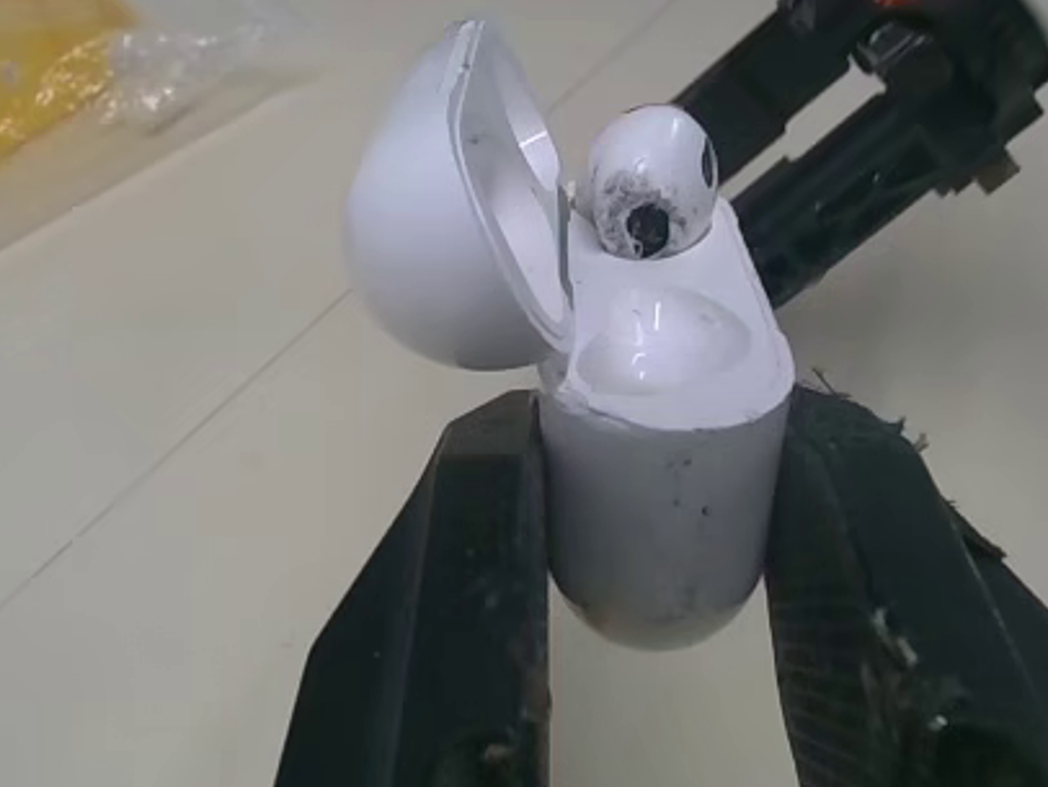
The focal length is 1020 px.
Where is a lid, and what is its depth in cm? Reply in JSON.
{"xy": [455, 212], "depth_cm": 7.6}
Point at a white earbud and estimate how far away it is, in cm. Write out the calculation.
Position in the image: (651, 189)
Endpoints: (587, 183), (716, 183)
Size in pixels = 716 − 587 = 129 px
True size ≈ 1.1 cm
Distance from the camera = focal length × true size / size in pixels = 1020 × 1.1 / 129 = 8.7 cm
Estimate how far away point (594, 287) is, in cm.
8.5
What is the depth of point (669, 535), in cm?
8.0
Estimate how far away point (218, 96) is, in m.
0.529
